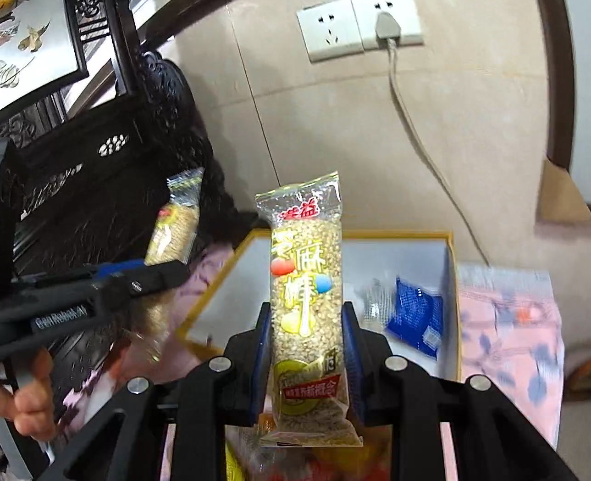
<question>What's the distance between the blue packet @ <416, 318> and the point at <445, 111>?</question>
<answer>About 28.5cm.</answer>
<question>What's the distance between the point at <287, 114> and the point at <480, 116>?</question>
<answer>About 30.5cm.</answer>
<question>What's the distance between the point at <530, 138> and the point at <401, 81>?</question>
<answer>About 20.2cm.</answer>
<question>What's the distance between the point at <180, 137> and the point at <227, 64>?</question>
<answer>About 16.3cm.</answer>
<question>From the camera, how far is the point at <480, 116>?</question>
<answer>About 29.5cm.</answer>
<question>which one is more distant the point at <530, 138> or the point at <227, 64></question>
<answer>The point at <227, 64>.</answer>
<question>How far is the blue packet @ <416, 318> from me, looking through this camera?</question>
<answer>About 33.7cm.</answer>
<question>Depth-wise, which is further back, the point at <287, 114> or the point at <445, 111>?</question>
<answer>The point at <287, 114>.</answer>
